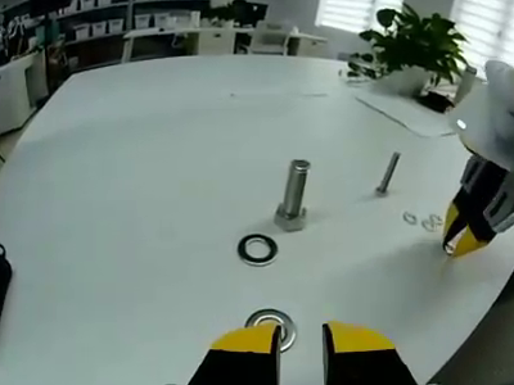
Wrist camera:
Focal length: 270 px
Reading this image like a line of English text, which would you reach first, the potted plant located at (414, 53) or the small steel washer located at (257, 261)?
the small steel washer
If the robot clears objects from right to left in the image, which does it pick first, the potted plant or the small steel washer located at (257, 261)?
the potted plant
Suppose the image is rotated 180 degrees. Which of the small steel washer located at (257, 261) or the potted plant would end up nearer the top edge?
the small steel washer
